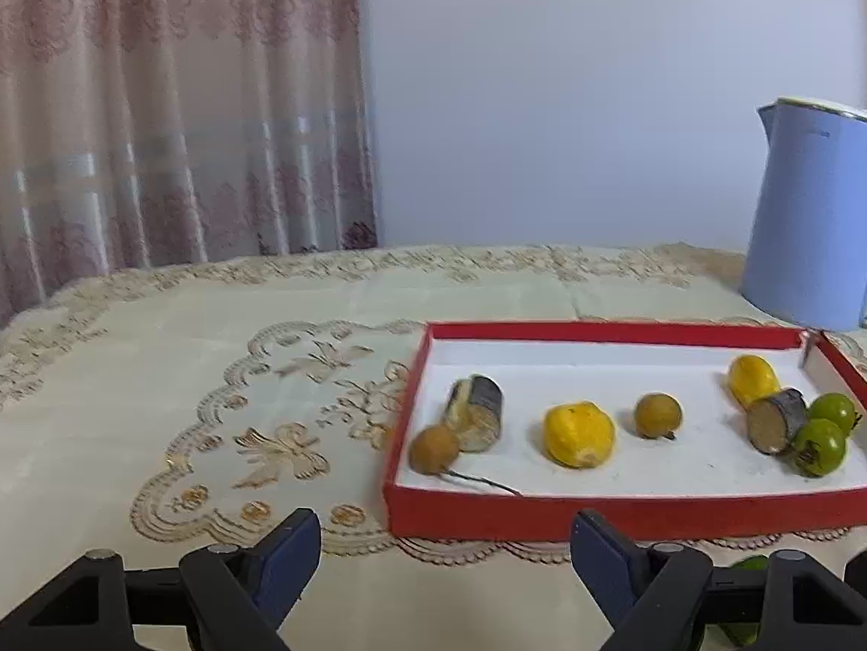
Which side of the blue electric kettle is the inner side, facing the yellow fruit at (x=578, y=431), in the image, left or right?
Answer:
left
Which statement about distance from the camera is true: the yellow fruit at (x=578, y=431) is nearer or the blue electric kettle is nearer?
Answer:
the yellow fruit is nearer
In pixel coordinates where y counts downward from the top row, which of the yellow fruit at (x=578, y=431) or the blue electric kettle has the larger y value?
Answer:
the yellow fruit
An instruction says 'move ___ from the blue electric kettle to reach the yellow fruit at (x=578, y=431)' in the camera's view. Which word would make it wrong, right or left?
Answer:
right
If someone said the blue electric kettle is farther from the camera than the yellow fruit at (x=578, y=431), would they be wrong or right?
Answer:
right
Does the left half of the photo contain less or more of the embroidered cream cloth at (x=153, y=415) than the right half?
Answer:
more
